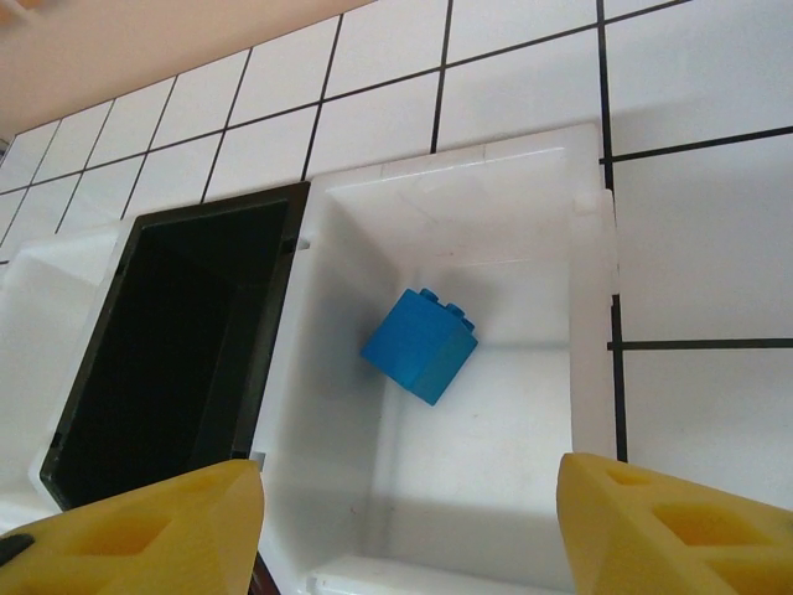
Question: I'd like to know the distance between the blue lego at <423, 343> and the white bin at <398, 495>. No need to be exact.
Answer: 7 centimetres

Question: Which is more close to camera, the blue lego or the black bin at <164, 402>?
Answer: The blue lego

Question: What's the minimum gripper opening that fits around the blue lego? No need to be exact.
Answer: 4 centimetres

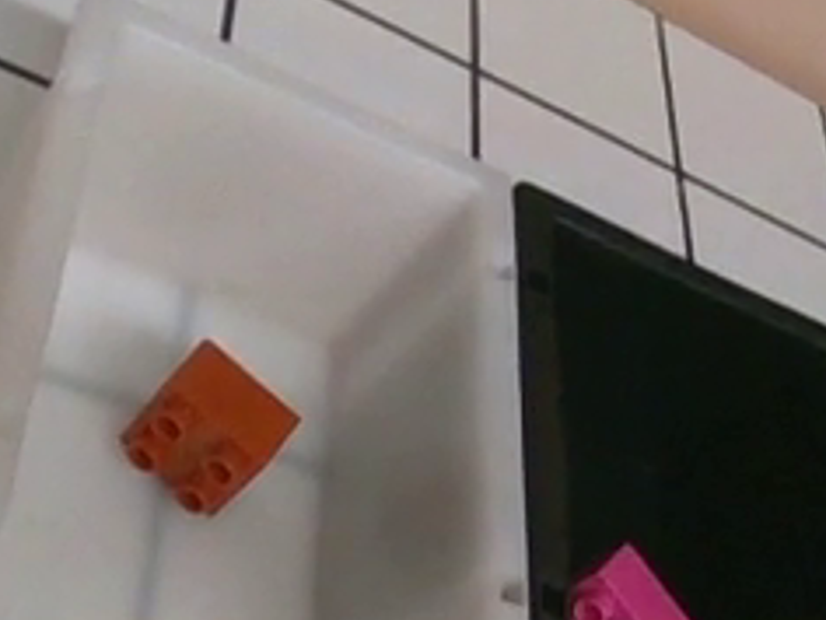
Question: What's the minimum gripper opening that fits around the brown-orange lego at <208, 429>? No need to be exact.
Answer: 3 centimetres

